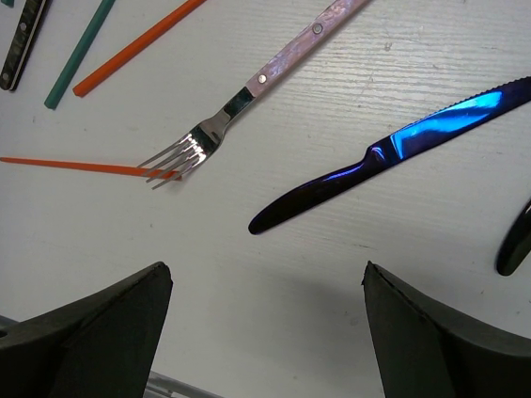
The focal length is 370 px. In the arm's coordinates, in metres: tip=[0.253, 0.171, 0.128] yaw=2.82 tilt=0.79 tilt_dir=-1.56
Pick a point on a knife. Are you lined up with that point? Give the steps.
Knife: at (447, 123)
Spot straight below the gripper: (324, 230)
Error right in the image ≈ 0.075 m
Error up in the image ≈ 0.070 m
Image right, in the arm's axes = (cos(yaw), sin(yaw)) = (cos(2.82), sin(2.82)) = (-0.949, 0.316)
Image up, in the arm's axes = (-sin(yaw), cos(yaw)) = (-0.316, -0.949)
Move = error right × image right + error up × image up = 0.075 × (-0.949, 0.316) + 0.070 × (-0.316, -0.949) = (-0.093, -0.043) m
New position = tip + move = (0.253, 0.171) + (-0.093, -0.043) = (0.160, 0.128) m
Length of the move = √((-0.093)² + (-0.043)²) = 0.102 m
Lined up (within 0.02 m)? 0.102 ≥ 0.02, so no
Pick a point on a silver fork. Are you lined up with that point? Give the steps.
Silver fork: at (201, 142)
Spot straight below the gripper: (324, 230)
Error right in the image ≈ -0.093 m
Error up in the image ≈ 0.061 m
Image right, in the arm's axes = (cos(yaw), sin(yaw)) = (cos(2.82), sin(2.82)) = (-0.949, 0.316)
Image up, in the arm's axes = (-sin(yaw), cos(yaw)) = (-0.316, -0.949)
Move = error right × image right + error up × image up = -0.093 × (-0.949, 0.316) + 0.061 × (-0.316, -0.949) = (0.069, -0.087) m
New position = tip + move = (0.253, 0.171) + (0.069, -0.087) = (0.322, 0.084) m
Length of the move = √(0.069² + (-0.087)²) = 0.111 m
Lined up (within 0.02 m)? 0.111 ≥ 0.02, so no
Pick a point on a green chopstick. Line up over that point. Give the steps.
Green chopstick: at (73, 62)
Spot straight below the gripper: (324, 230)
Error right in the image ≈ -0.205 m
Error up in the image ≈ 0.125 m
Image right, in the arm's axes = (cos(yaw), sin(yaw)) = (cos(2.82), sin(2.82)) = (-0.949, 0.316)
Image up, in the arm's axes = (-sin(yaw), cos(yaw)) = (-0.316, -0.949)
Move = error right × image right + error up × image up = -0.205 × (-0.949, 0.316) + 0.125 × (-0.316, -0.949) = (0.155, -0.183) m
New position = tip + move = (0.253, 0.171) + (0.155, -0.183) = (0.408, -0.012) m
Length of the move = √(0.155² + (-0.183)²) = 0.240 m
Lined up before the move (within 0.02 m)? 0.240 ≥ 0.02, so no
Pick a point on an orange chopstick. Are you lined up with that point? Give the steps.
Orange chopstick: at (143, 41)
Spot straight below the gripper: (324, 230)
Error right in the image ≈ -0.138 m
Error up in the image ≈ 0.134 m
Image right, in the arm's axes = (cos(yaw), sin(yaw)) = (cos(2.82), sin(2.82)) = (-0.949, 0.316)
Image up, in the arm's axes = (-sin(yaw), cos(yaw)) = (-0.316, -0.949)
Move = error right × image right + error up × image up = -0.138 × (-0.949, 0.316) + 0.134 × (-0.316, -0.949) = (0.089, -0.171) m
New position = tip + move = (0.253, 0.171) + (0.089, -0.171) = (0.342, 0.000) m
Length of the move = √(0.089² + (-0.171)²) = 0.193 m
Lined up (within 0.02 m)? 0.193 ≥ 0.02, so no
